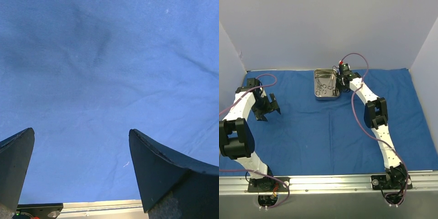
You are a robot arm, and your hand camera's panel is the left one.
How much approach distance remains between the fingertips and the blue cloth at pixel [89, 68] (cm)? Tell me briefly.
About 9.0 centimeters.
What left-right shift would put the TCP in line with the blue cloth at pixel [89, 68] (cm)? Answer in a sentence.
That's 0.5 centimeters to the right.
